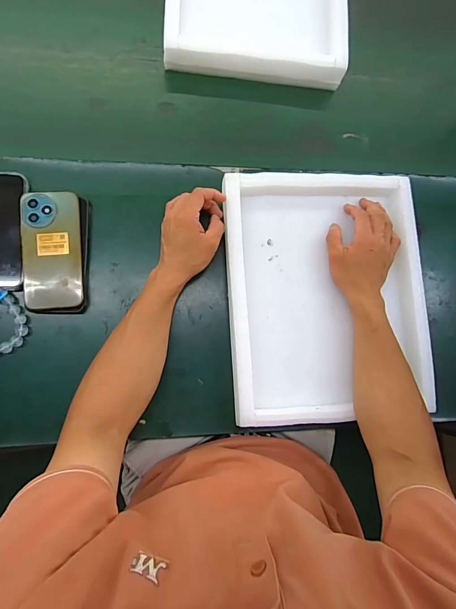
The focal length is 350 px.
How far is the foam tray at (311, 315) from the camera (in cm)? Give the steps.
Edges: (329, 173), (329, 423)
Physical span across the view ~ 36.7 cm
Apparent span = 423 - 173 = 250 px
Distance from the camera = focal length * physical span / apparent span = 350 * 36.7 / 250 = 51.4 cm
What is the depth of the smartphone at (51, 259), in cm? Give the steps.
Edges: (50, 192), (54, 311)
Physical span across the view ~ 16.0 cm
Apparent span = sqrt((54 - 50)**2 + (311 - 192)**2) = 119 px
Distance from the camera = focal length * physical span / apparent span = 350 * 16.0 / 119 = 47.1 cm
